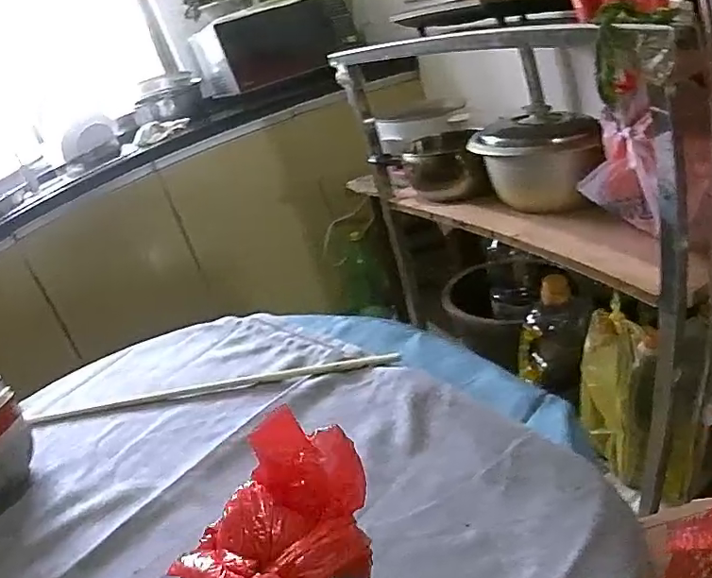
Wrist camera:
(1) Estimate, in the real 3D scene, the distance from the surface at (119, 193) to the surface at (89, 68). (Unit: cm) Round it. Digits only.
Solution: 79
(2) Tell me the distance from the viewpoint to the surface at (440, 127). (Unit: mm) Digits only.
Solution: 1331
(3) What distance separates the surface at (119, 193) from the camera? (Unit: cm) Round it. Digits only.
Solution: 148
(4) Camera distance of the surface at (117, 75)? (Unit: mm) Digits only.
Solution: 1961
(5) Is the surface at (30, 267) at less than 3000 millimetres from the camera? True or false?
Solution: True
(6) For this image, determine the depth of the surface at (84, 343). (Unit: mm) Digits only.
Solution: 1515
